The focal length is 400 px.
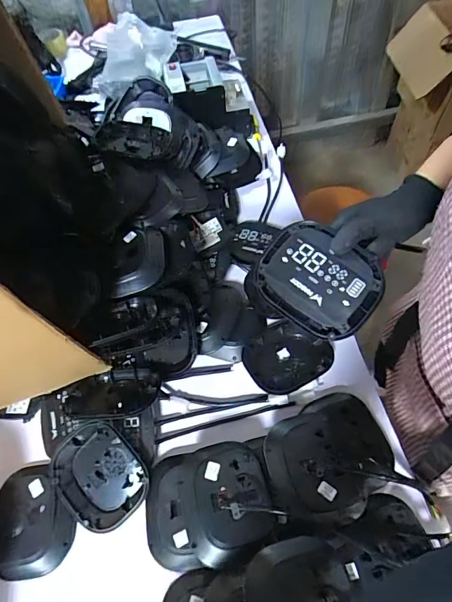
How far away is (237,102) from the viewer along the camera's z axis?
93.5 cm

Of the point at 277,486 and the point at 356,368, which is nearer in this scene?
the point at 277,486

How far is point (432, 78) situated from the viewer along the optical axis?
1.25m

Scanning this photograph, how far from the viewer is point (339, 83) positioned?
67.15 inches

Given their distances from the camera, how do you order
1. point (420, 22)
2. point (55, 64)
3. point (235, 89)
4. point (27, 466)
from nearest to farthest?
point (27, 466) → point (235, 89) → point (55, 64) → point (420, 22)

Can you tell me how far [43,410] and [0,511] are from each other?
0.15 m

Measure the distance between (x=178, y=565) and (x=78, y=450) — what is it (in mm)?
207

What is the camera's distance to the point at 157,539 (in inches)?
20.77

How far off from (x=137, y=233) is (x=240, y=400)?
319mm

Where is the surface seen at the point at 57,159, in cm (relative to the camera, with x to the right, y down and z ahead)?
(-28.0, -23.4, 66.4)

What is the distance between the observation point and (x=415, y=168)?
61.63 inches

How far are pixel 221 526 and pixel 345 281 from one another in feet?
1.08

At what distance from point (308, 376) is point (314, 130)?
141.2cm

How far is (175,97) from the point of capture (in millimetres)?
815

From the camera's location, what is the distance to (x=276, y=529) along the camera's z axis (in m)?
0.48

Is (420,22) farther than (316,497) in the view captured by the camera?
Yes

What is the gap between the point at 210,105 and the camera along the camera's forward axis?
33.85 inches

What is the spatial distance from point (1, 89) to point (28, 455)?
22.10 inches

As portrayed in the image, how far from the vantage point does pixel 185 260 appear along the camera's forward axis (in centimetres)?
70.4

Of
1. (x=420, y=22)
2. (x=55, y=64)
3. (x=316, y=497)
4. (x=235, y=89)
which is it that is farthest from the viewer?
(x=420, y=22)

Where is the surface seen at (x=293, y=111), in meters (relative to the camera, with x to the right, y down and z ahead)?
(0.284, -0.796, 1.679)

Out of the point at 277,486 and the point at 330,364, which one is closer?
the point at 277,486

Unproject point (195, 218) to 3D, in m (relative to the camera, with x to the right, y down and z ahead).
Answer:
(-0.058, -0.156, 0.757)
